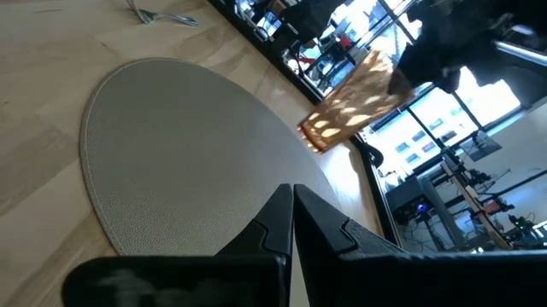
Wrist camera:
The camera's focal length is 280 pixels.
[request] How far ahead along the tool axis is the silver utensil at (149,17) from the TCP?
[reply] 34.4 cm
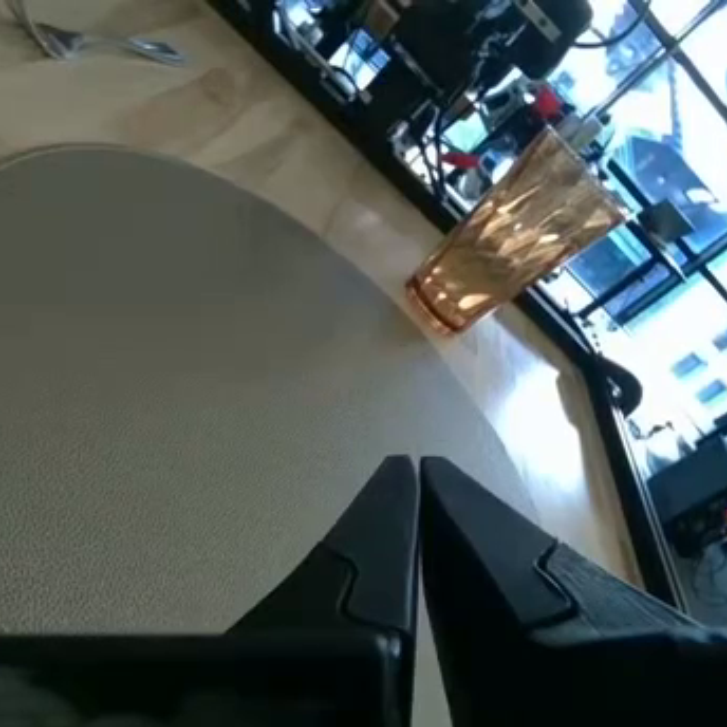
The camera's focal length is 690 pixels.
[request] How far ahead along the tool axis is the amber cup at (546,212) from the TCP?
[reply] 39.1 cm
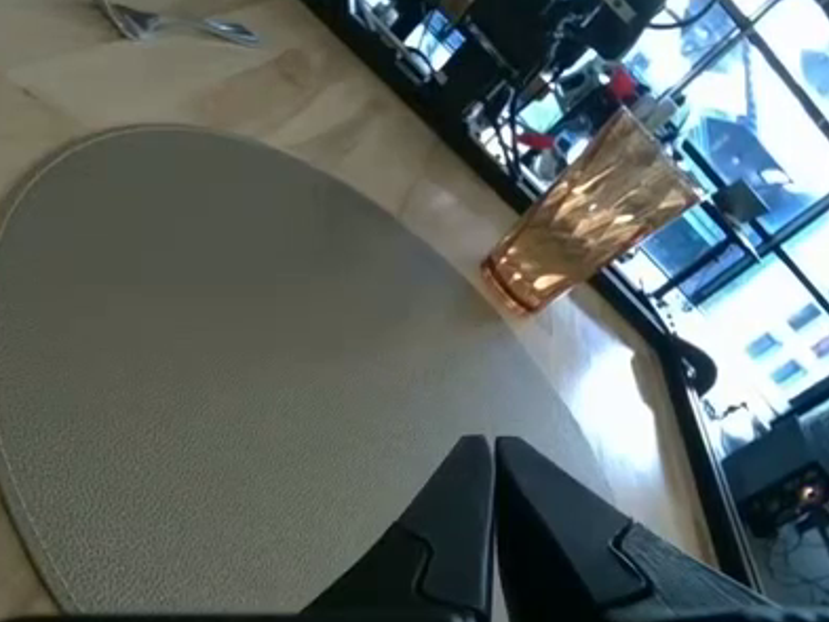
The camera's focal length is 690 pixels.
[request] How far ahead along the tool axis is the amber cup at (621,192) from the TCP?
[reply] 39.1 cm
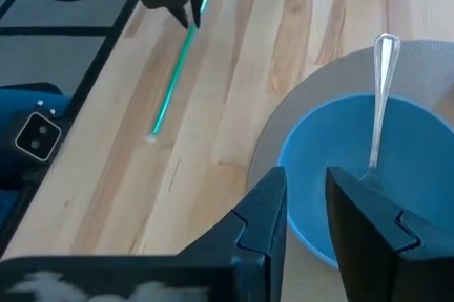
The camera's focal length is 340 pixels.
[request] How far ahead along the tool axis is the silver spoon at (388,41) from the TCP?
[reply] 20.2 cm
